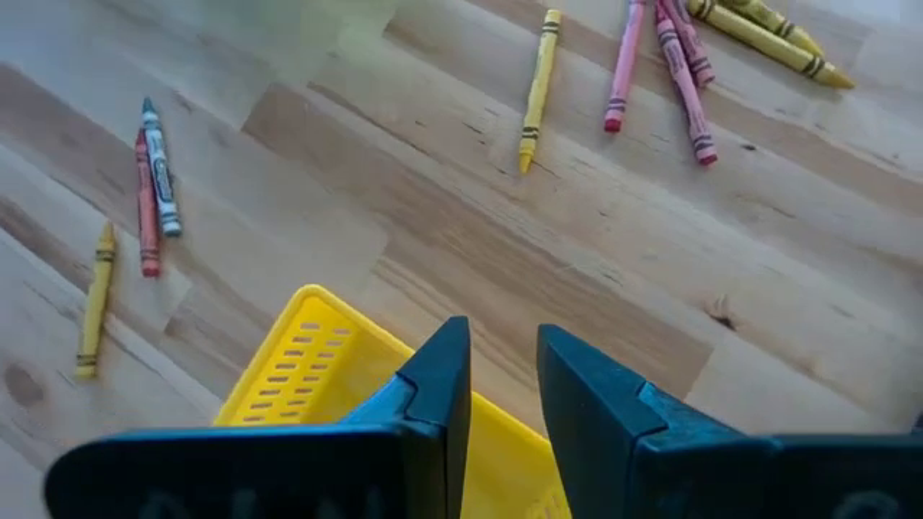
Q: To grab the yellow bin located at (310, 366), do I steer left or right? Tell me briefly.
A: I'd say left.
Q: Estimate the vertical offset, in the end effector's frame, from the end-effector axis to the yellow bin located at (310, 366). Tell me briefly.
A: Offset is 7.5 cm down.
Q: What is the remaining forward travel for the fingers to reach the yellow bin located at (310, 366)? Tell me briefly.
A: About 10.1 cm.
